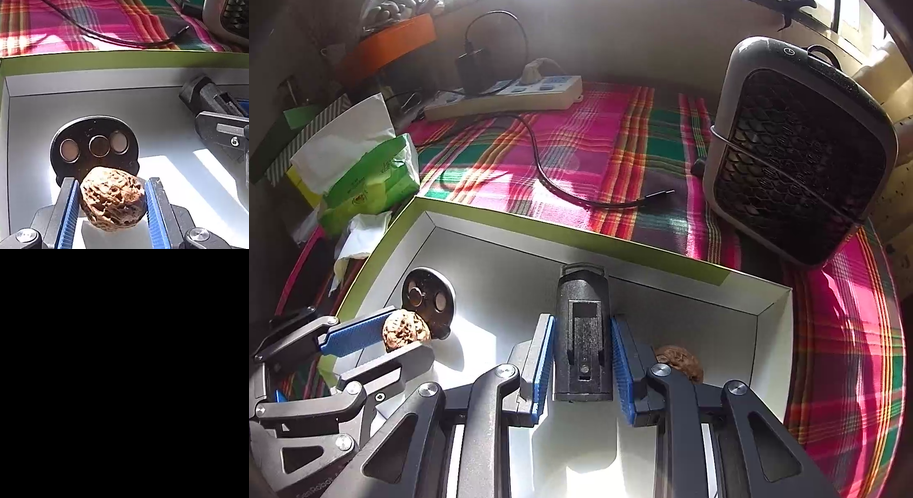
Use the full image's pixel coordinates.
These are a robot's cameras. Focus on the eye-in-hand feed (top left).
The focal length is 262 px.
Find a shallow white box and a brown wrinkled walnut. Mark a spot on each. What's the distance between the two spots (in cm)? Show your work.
Shallow white box: at (8, 79), depth ~ 15.3 cm
Brown wrinkled walnut: at (113, 203), depth ~ 10.7 cm
Offset in the image plane ~ 8.8 cm
Depth offset = 15.3 - 10.7 = 4.6 cm
Distance = sqrt(offset in the image plane**2 + depth offset**2) = sqrt(8.8**2 + 4.6**2) = 9.9 cm
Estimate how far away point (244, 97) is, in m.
0.201
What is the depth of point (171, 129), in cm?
16.9
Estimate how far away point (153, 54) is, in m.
0.164
